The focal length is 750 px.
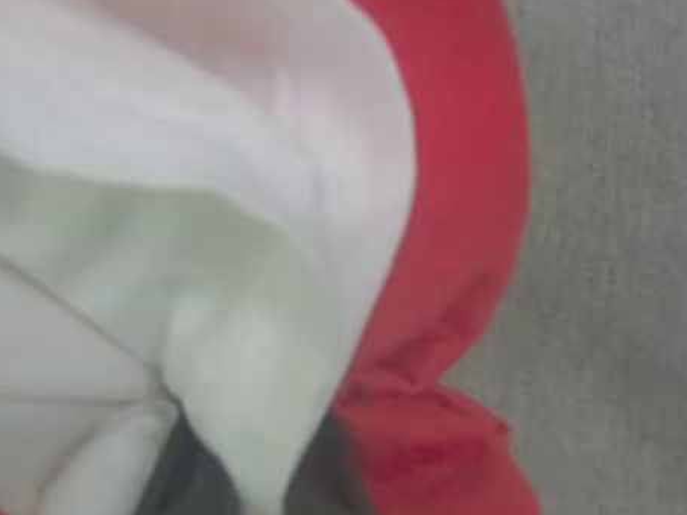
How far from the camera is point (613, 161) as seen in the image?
17.4 centimetres

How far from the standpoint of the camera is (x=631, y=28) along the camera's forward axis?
0.198 metres

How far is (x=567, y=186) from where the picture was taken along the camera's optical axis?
0.164 meters

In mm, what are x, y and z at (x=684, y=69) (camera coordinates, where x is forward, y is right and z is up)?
(200, 85, 47)

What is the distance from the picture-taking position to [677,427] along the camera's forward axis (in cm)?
15.0

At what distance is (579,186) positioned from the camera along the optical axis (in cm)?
16.5

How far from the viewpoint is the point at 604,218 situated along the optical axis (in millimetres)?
165

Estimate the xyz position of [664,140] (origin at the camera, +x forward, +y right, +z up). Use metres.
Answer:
(0.185, 0.075, 0.027)

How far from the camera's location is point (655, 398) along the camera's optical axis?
0.493 ft

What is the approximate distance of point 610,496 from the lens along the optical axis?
0.445 feet

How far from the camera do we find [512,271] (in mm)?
147

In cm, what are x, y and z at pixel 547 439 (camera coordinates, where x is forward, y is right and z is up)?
(13.4, 3.7, -3.3)
